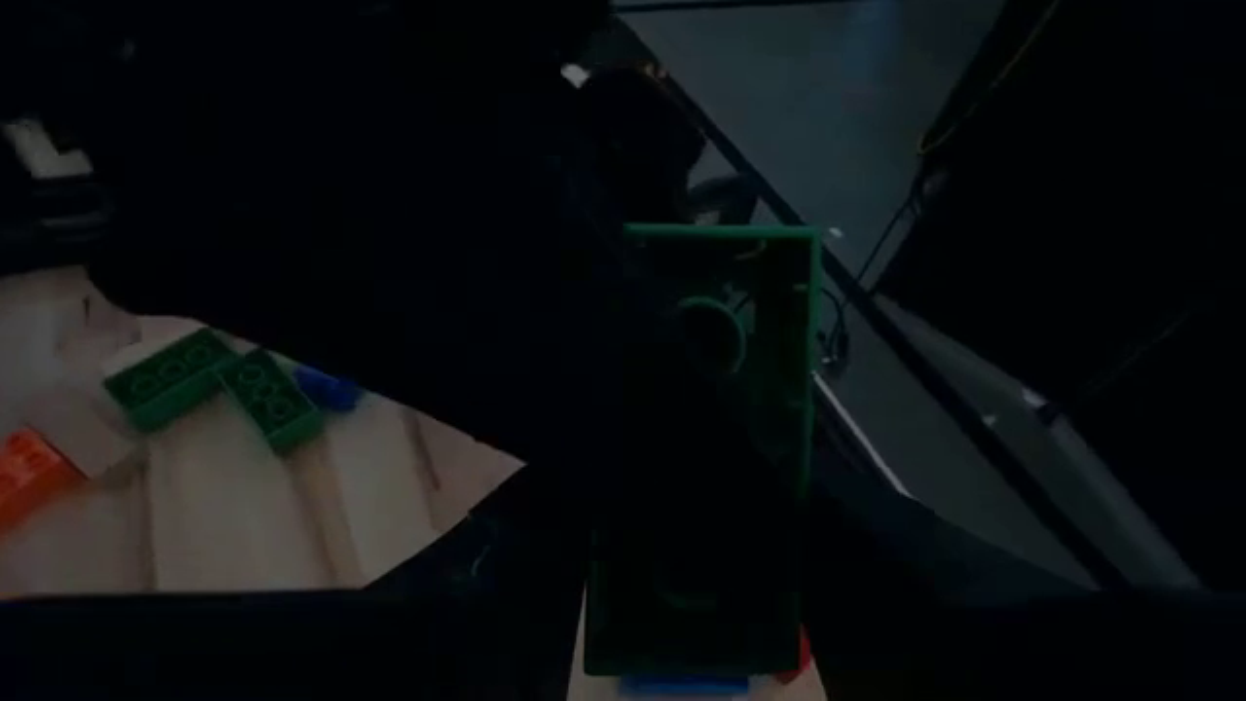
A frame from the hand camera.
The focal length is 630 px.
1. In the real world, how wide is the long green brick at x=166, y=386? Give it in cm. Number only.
3.8
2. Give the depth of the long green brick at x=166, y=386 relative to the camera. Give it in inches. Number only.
14.5
